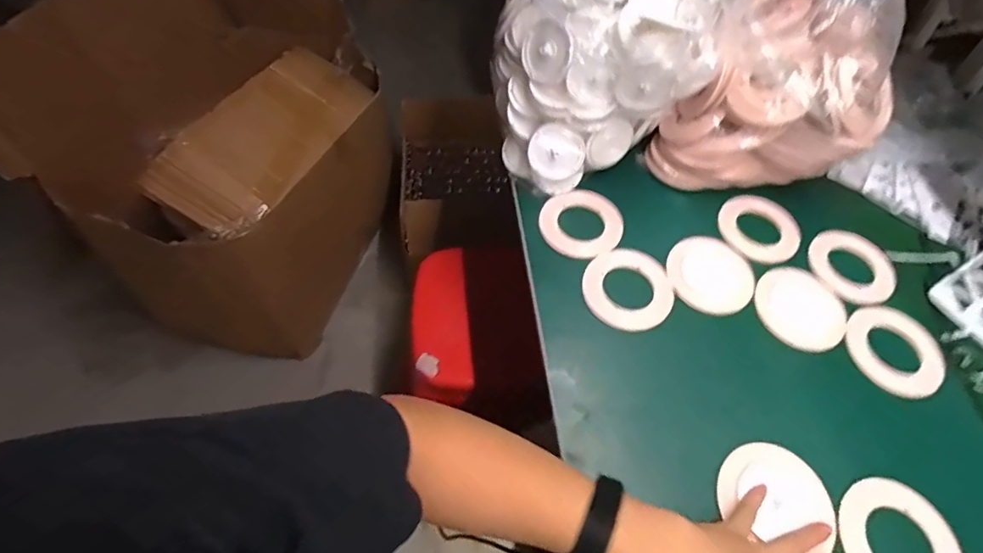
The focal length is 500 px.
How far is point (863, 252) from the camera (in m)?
0.62
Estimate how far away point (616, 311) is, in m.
0.57
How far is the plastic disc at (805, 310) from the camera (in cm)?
58.1
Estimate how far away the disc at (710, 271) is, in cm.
59.7
